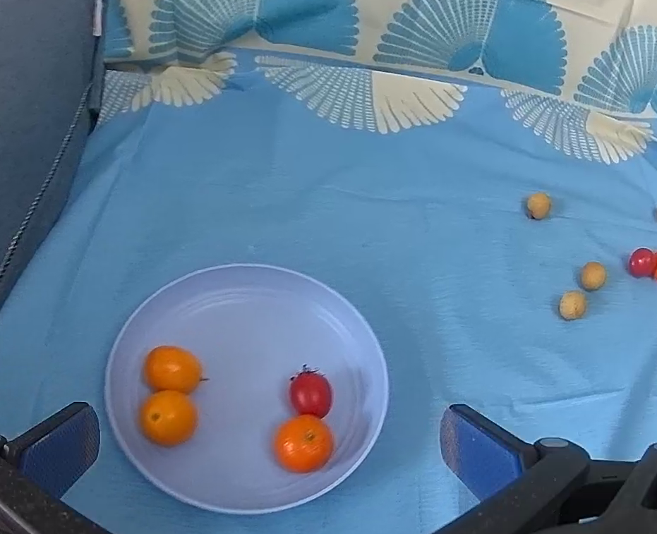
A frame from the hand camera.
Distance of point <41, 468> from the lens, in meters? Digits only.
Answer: 0.09
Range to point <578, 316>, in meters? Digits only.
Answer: 0.43
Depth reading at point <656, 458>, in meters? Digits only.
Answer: 0.08
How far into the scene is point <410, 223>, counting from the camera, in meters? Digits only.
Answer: 0.49
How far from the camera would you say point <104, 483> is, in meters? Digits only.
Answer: 0.30
